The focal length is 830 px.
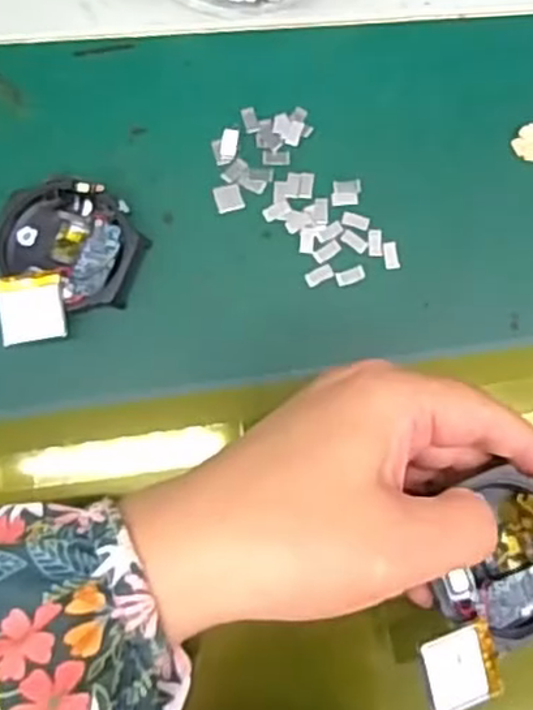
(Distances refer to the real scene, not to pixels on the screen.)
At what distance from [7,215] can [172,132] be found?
0.229 feet

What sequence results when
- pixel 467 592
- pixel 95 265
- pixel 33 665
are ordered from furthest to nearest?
pixel 95 265
pixel 467 592
pixel 33 665

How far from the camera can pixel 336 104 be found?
1.049 feet

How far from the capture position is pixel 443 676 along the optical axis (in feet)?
0.84

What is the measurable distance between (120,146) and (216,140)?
0.04 meters

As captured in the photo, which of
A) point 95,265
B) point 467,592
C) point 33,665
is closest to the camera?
point 33,665

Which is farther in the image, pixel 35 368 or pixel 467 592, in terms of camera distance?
pixel 35 368

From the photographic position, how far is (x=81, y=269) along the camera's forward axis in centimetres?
30.4

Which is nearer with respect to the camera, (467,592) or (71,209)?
(467,592)

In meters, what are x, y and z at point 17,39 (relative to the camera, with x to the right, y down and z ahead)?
(-0.101, -0.128, 0.323)

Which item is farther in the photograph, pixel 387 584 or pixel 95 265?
pixel 95 265

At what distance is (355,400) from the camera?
242 millimetres

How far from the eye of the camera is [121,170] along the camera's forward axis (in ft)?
1.04

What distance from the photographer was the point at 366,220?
0.31m

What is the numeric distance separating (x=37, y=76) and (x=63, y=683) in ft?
0.72

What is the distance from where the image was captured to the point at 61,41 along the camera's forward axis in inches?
12.74

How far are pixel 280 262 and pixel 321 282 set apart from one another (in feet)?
0.06

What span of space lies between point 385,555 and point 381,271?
0.12 meters

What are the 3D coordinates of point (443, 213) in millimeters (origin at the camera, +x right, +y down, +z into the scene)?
(69, -56, 315)

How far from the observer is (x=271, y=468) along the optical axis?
0.758ft

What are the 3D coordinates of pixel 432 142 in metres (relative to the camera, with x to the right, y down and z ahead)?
(0.066, -0.085, 0.318)

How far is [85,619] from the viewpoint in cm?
22.4

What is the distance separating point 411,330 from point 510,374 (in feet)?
0.13
